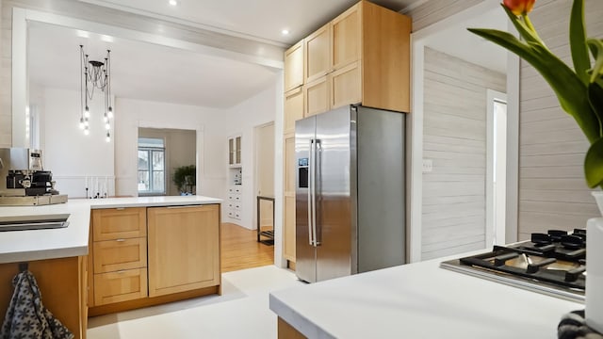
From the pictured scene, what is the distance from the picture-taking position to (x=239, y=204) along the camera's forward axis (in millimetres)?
7211

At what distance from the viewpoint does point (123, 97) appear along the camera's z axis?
6.55m

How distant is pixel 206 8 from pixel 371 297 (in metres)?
3.18

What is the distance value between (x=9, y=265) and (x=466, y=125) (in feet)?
12.4

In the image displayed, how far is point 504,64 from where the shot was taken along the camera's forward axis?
12.2ft

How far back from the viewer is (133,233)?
2771 mm

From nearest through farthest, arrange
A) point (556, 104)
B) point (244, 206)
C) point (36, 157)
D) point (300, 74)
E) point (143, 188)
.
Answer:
point (556, 104), point (36, 157), point (300, 74), point (244, 206), point (143, 188)

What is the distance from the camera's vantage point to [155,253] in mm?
2850

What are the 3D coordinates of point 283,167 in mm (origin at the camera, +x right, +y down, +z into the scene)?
(-220, -28, 3982)

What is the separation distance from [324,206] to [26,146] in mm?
2598

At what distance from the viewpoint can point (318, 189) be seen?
124 inches

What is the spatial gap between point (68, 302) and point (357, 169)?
6.97ft

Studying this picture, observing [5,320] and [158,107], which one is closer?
[5,320]

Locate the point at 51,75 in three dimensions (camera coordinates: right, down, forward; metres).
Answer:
(-3.88, -1.46, 5.16)

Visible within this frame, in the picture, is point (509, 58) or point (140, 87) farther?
point (140, 87)

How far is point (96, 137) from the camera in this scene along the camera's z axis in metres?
6.30

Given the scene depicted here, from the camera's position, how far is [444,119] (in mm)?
3359

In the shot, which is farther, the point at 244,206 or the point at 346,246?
the point at 244,206

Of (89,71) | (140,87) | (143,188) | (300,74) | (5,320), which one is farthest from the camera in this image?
(143,188)

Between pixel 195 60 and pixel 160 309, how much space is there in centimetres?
313

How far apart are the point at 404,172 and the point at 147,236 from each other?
7.70 ft

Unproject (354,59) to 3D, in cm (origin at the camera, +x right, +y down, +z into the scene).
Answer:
(46, -95, 288)

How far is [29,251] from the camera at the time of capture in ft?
3.60
